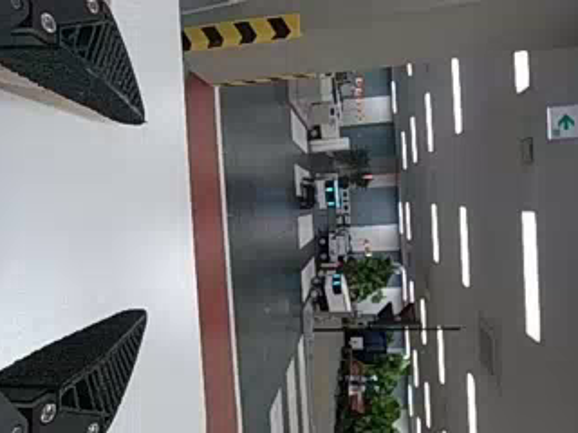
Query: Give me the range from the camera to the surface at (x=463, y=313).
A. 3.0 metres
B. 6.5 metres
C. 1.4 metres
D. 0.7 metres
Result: B. 6.5 metres
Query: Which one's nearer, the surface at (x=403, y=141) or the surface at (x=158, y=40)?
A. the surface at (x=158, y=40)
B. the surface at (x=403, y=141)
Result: A. the surface at (x=158, y=40)
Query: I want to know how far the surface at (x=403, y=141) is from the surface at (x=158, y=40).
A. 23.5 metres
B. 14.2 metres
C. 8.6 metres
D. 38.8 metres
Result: C. 8.6 metres
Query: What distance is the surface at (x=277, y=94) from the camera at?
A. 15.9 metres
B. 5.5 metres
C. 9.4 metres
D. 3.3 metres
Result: B. 5.5 metres
